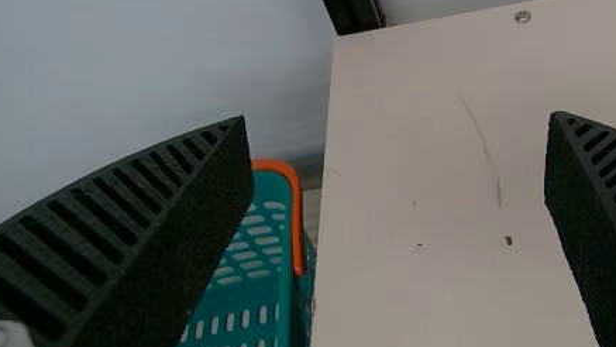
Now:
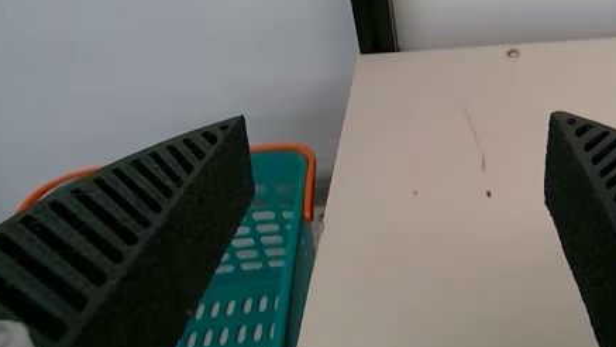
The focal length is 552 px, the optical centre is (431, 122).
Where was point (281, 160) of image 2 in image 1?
[264, 179]
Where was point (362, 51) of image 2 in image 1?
[339, 31]
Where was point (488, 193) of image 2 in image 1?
[507, 237]
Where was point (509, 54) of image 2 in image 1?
[517, 18]
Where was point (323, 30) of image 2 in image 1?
[289, 5]
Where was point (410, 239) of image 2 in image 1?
[419, 312]
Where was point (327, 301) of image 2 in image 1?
out of view
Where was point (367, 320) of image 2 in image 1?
out of view
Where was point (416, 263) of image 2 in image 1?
out of view
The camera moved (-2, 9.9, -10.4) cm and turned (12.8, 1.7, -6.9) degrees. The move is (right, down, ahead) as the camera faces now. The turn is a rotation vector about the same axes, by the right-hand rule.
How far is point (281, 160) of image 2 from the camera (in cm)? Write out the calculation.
Same point in image 1: (264, 179)
Lens distortion: small
Without the rotation = (264, 179) rotated by (-12.8, -1.7, 6.9) degrees = (224, 286)
Disparity in y = 286 - 160 = 126 px
Pixels from centre = 286 - 122 = 164 px
Depth = (focal length * move down - pixels from centre * move ahead) / disparity = (552 * 9.9 - 164 * (-10.4)) / 126 = (5464.8 - (-1705.6)) / 126 = 7170.4 / 126 = 56.9 cm
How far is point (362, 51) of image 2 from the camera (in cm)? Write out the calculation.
Same point in image 1: (339, 31)
Lens distortion: small
Without the rotation = (339, 31) rotated by (-12.8, -1.7, 6.9) degrees = (328, 143)
Disparity in y = 143 - 51 = 92 px
Pixels from centre = 143 - 122 = 21 px
Depth = (focal length * move down - pixels from centre * move ahead) / disparity = (552 * 9.9 - 21 * (-10.4)) / 92 = (5464.8 - (-218.4)) / 92 = 5683.2 / 92 = 61.8 cm
